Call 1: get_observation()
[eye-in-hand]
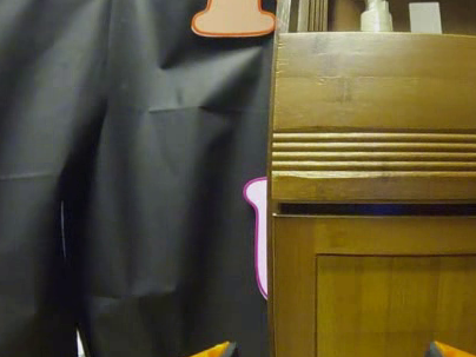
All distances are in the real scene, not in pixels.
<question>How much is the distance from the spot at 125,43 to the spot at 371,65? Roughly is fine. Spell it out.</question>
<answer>Twenty-two inches.</answer>
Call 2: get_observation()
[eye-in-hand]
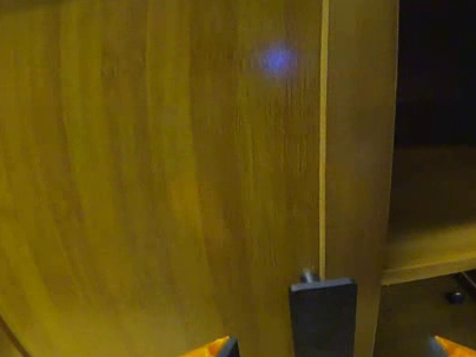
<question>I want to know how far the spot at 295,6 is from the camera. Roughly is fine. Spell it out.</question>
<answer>Five inches.</answer>
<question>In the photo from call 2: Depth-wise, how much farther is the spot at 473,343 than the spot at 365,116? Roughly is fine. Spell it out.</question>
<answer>Nine inches.</answer>
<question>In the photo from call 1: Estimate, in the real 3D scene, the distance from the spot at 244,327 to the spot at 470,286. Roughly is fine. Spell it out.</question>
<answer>Twenty inches.</answer>
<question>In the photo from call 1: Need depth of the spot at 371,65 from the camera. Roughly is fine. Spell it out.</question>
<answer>Nine inches.</answer>
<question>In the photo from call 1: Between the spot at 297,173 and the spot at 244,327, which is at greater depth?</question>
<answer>The spot at 244,327.</answer>
